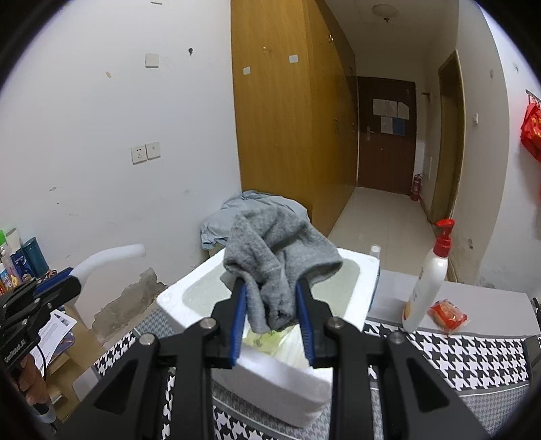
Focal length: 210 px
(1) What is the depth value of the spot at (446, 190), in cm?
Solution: 185.8 cm
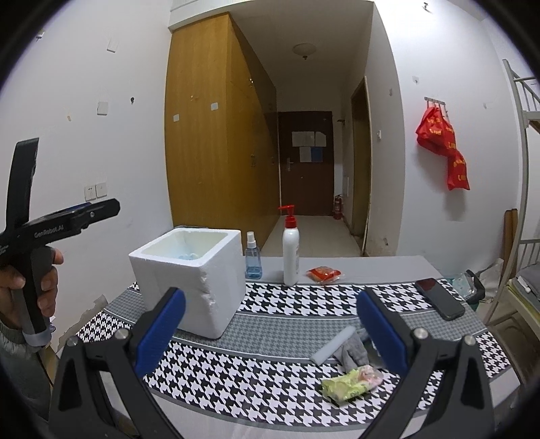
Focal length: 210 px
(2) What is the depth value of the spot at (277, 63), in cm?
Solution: 232.4 cm
